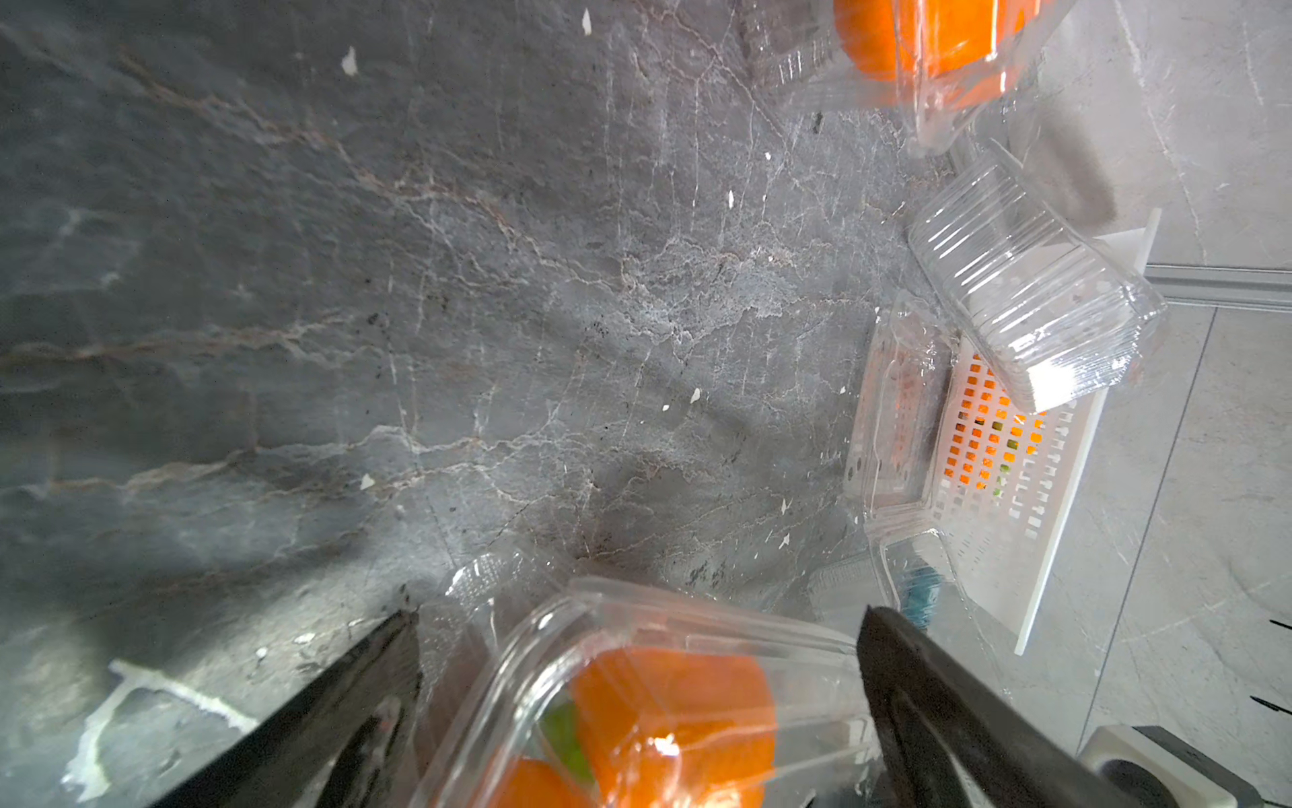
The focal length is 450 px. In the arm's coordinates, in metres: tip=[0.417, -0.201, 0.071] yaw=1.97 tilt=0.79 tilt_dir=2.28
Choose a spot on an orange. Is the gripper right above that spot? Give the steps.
Orange: pixel (966, 40)
Where the gripper would land: (516, 536)
Error right in the picture ≈ 0.106 m
Error up in the picture ≈ 0.128 m
Picture right, in the arm's axes = (cos(yaw), sin(yaw)) = (cos(1.97), sin(1.97)) = (-0.389, 0.921)
Picture up, in the arm's axes = (-sin(yaw), cos(yaw)) = (-0.921, -0.389)
Move = error right · picture right + error up · picture up = 0.106 · (-0.389, 0.921) + 0.128 · (-0.921, -0.389) = (-0.159, 0.048) m
New position = tip + move = (0.417, -0.201) + (-0.159, 0.048) = (0.258, -0.153) m
Length of the move = √((-0.159)² + 0.048²) = 0.166 m
Lined up (within 0.02 m)? 0.166 ≥ 0.02, so no
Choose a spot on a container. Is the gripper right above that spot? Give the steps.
Container: pixel (1056, 312)
Where the gripper would land: (516, 536)
Error right in the picture ≈ 0.250 m
Error up in the picture ≈ 0.050 m
Picture right, in the arm's axes = (cos(yaw), sin(yaw)) = (cos(1.97), sin(1.97)) = (-0.389, 0.921)
Picture up, in the arm's axes = (-sin(yaw), cos(yaw)) = (-0.921, -0.389)
Move = error right · picture right + error up · picture up = 0.250 · (-0.389, 0.921) + 0.050 · (-0.921, -0.389) = (-0.143, 0.211) m
New position = tip + move = (0.417, -0.201) + (-0.143, 0.211) = (0.274, 0.010) m
Length of the move = √((-0.143)² + 0.211²) = 0.255 m
Lined up (within 0.02 m)? 0.255 ≥ 0.02, so no
